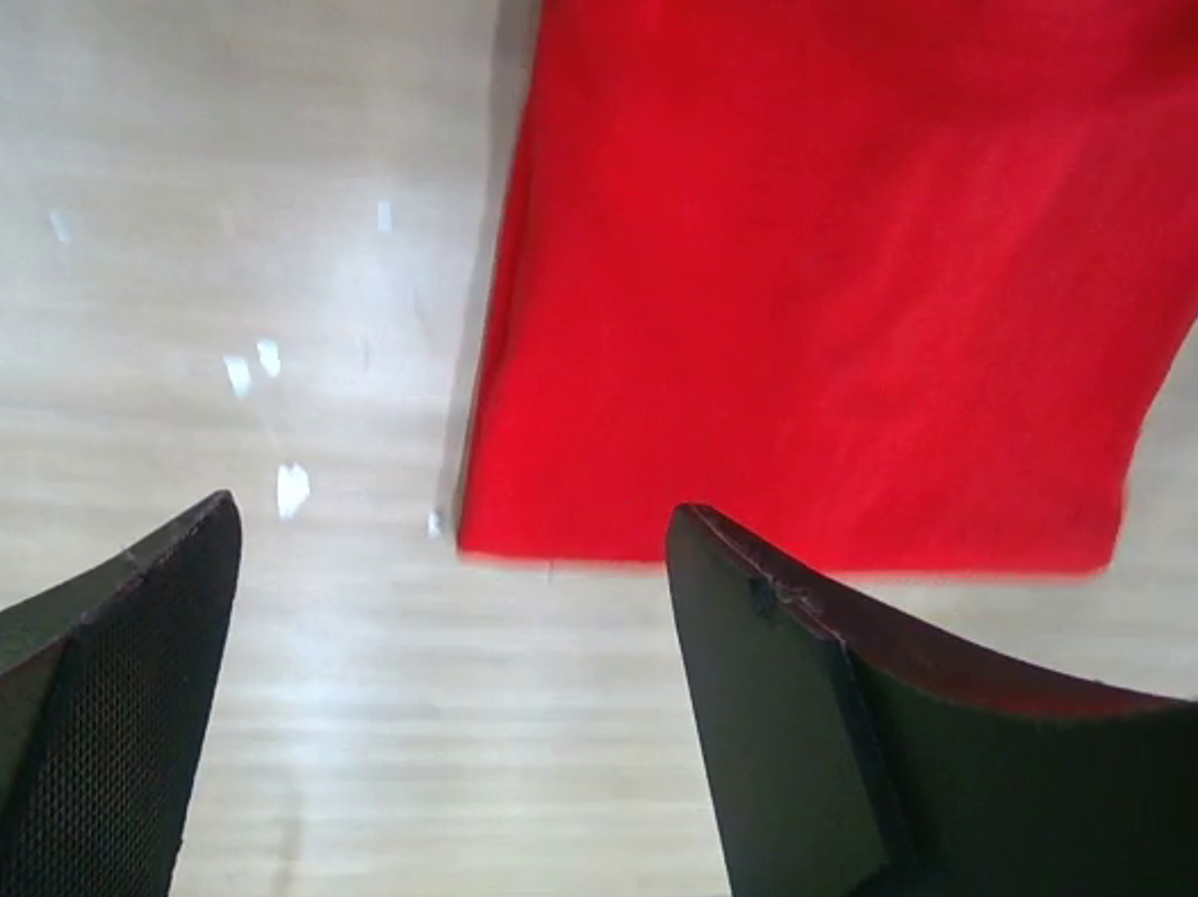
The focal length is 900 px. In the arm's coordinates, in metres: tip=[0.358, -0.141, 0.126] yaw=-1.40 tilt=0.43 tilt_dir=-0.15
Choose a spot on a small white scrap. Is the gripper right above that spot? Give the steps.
Small white scrap: at (292, 486)
Where the gripper would land: (407, 289)
Error right in the picture ≈ -0.036 m
Error up in the picture ≈ -0.062 m
Picture right, in the arm's axes = (cos(yaw), sin(yaw)) = (cos(-1.40), sin(-1.40)) = (0.170, -0.985)
Picture up, in the arm's axes = (-sin(yaw), cos(yaw)) = (0.985, 0.170)
Move = error right × picture right + error up × picture up = -0.036 × (0.170, -0.985) + (-0.062) × (0.985, 0.170) = (-0.067, 0.025) m
Target = tip + move = (0.358, -0.141) + (-0.067, 0.025) = (0.291, -0.116) m
Length of the move = √((-0.067)² + 0.025²) = 0.072 m
Lined up (within 0.02 m)? 0.072 ≥ 0.02, so no
